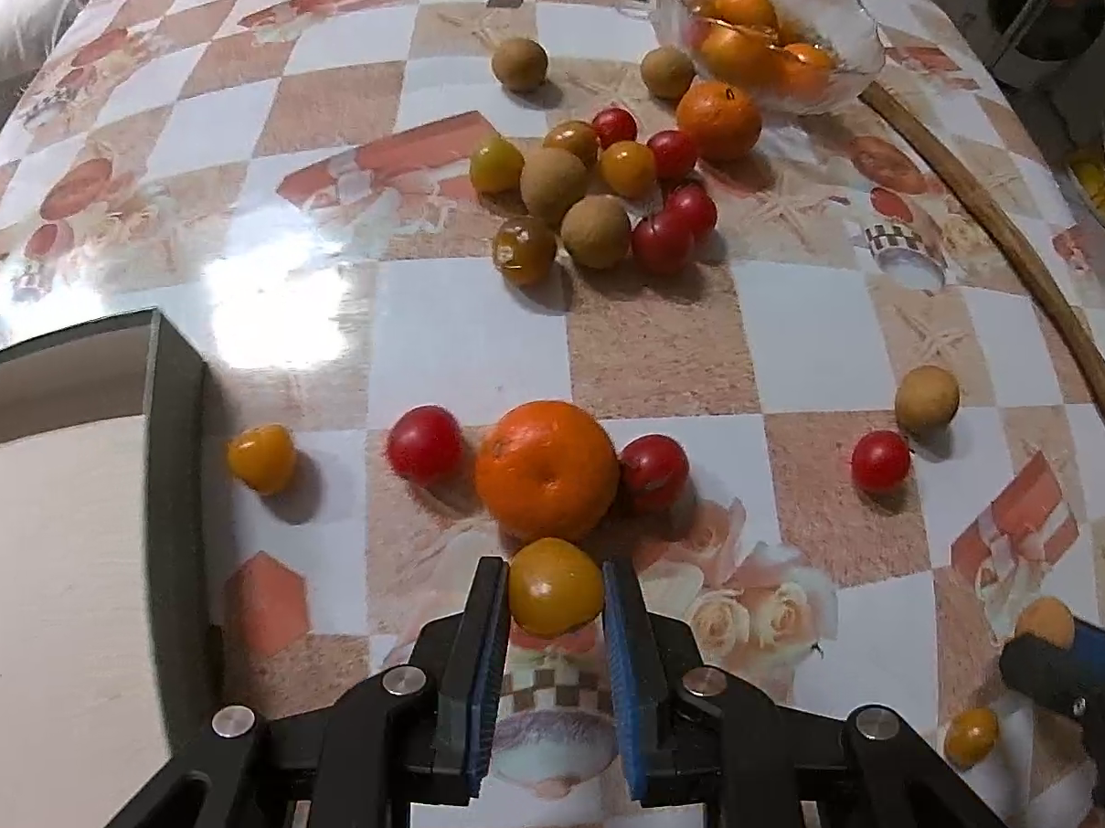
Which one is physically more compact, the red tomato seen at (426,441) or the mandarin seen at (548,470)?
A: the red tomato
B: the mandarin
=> A
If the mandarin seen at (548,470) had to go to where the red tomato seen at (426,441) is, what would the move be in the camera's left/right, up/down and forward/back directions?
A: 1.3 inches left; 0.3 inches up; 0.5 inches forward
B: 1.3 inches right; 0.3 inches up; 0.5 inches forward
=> A
